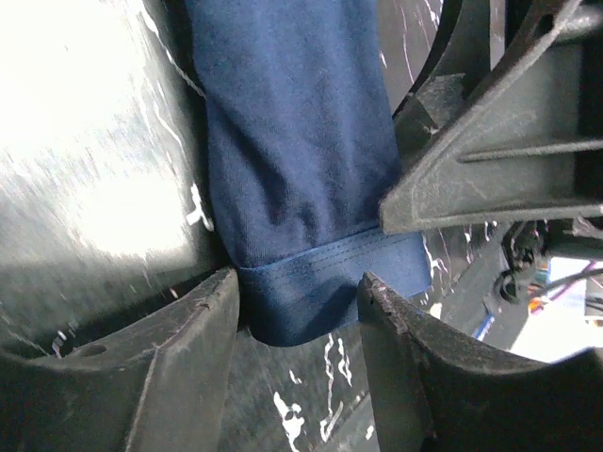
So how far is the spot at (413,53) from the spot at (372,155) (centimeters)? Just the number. 11.3
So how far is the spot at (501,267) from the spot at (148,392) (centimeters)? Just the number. 37.0
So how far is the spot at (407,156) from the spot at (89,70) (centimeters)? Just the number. 13.3
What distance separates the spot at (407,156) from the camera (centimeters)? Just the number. 18.9
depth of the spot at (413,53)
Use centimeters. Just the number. 23.5
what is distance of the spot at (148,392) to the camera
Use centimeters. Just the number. 6.3
